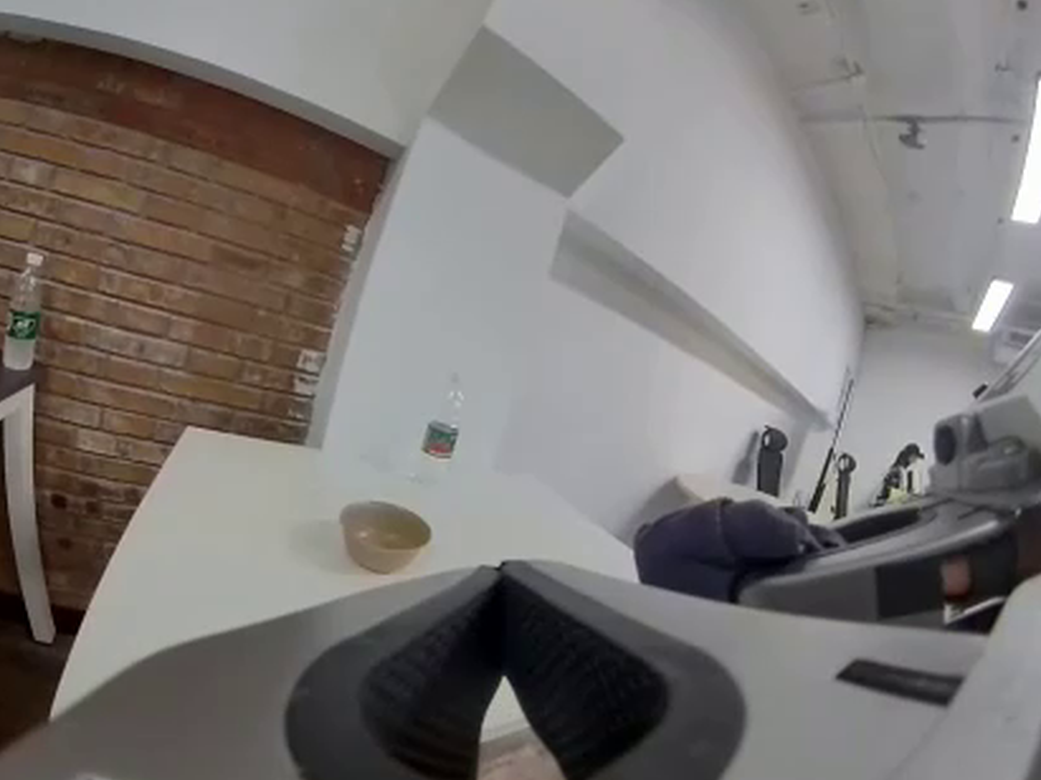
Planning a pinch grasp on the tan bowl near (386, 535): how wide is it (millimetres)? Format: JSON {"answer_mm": 99}
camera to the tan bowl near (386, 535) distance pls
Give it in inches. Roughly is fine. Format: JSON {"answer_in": 18}
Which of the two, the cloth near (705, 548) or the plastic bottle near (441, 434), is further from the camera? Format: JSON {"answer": "plastic bottle"}
